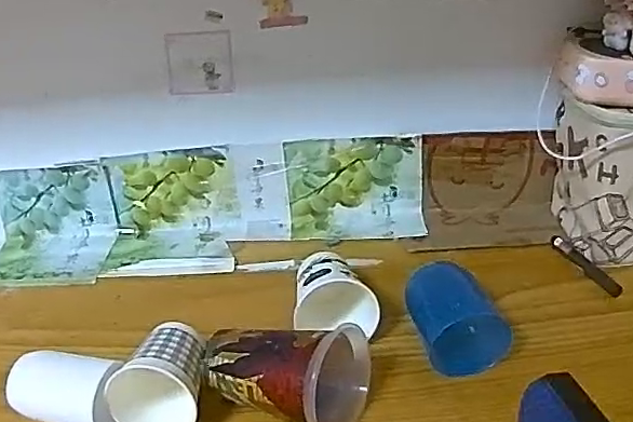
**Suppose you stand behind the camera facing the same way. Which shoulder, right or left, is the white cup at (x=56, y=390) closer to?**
left

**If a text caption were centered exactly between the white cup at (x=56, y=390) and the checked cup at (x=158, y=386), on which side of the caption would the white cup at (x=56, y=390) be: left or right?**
left

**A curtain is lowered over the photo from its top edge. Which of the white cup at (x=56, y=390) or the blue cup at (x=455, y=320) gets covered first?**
the blue cup

